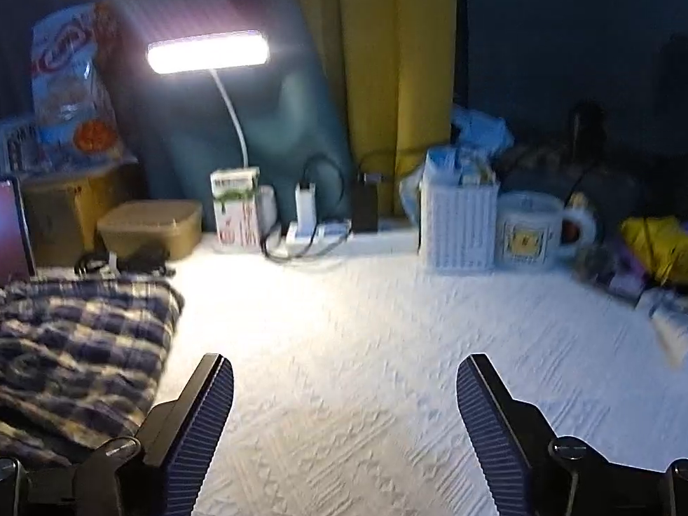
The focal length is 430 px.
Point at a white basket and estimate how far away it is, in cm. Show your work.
Location: (458, 221)
Opposite edges: (421, 226), (494, 228)
Span in pixels = √((494 - 421)² + (228 - 226)²) = 73 px
True span ≈ 9.6 cm
Depth = focal length · true span / span in pixels = 430 · 9.6 / 73 = 56.5 cm
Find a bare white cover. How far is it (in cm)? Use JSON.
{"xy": [349, 474], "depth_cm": 28.6}
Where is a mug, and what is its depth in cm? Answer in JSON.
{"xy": [535, 232], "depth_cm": 52.7}
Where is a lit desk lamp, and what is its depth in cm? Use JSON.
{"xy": [209, 53], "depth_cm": 47.4}
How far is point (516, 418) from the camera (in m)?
0.082
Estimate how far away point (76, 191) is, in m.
0.544
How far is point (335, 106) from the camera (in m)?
0.563
